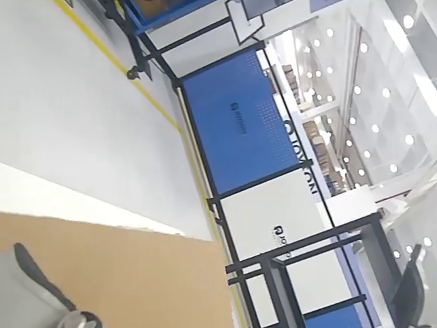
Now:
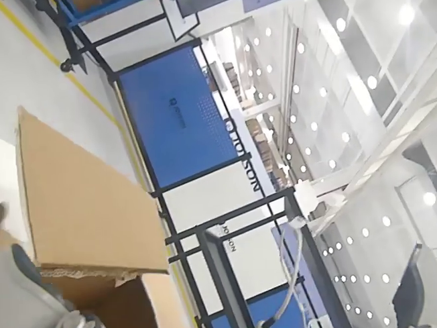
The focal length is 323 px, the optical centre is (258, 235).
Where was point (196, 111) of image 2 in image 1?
[256, 116]
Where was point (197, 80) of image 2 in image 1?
[259, 83]
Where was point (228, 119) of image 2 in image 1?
[288, 122]
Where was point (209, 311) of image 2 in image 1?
[262, 324]
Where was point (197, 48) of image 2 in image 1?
[260, 51]
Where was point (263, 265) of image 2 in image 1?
[320, 277]
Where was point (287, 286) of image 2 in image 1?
[349, 302]
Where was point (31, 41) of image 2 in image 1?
[99, 49]
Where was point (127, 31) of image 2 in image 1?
[191, 37]
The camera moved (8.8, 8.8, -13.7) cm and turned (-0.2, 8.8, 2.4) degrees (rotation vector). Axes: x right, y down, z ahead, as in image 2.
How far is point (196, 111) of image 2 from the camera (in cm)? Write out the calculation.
In image 1: (256, 116)
Lens distortion: small
Corrected for the turn = (256, 116) rotated by (0.2, -8.8, -2.4) degrees = (201, 114)
Shift in x = 201 - 196 = 5 px, too small to triangulate
Depth: about 352.7 cm
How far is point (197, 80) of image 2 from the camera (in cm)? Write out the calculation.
In image 1: (259, 83)
Lens distortion: small
Corrected for the turn = (259, 83) rotated by (0.2, -8.8, -2.4) degrees = (202, 81)
Shift in x = 202 - 197 = 5 px, too small to triangulate
Depth: about 356.3 cm
